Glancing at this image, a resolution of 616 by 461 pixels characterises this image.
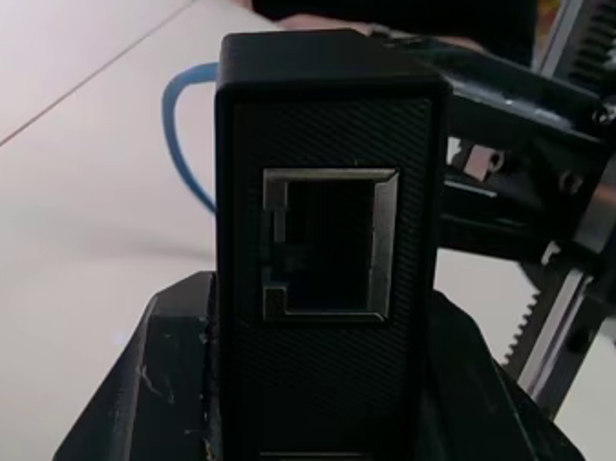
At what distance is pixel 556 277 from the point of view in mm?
145

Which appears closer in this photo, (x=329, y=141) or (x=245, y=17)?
(x=329, y=141)

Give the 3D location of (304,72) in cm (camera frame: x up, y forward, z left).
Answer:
(1.5, 7.1, 0.0)

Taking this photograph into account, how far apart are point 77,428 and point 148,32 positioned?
1.615 feet

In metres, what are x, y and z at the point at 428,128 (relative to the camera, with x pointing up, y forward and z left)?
(0.009, 0.069, -0.011)

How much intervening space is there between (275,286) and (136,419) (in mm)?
18

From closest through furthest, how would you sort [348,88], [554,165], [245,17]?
[348,88]
[554,165]
[245,17]

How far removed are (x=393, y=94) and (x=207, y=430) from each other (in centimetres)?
3.5

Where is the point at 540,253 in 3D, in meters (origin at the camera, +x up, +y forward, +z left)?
(-0.005, 0.147, -0.045)

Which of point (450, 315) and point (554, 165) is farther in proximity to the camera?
point (554, 165)

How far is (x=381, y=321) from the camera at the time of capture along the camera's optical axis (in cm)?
7.1

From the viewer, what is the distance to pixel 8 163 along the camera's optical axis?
30.9 cm

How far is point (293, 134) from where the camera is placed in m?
0.068

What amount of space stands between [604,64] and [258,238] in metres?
0.112

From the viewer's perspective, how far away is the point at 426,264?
2.81 inches

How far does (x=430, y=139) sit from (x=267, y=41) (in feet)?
0.091

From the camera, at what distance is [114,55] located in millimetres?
451

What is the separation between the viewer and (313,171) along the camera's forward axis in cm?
6.8

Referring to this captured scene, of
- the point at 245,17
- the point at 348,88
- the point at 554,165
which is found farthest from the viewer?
the point at 245,17

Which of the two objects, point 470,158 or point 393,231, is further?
point 470,158

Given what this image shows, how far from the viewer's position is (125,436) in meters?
0.060

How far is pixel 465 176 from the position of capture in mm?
145

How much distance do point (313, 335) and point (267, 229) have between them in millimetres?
11
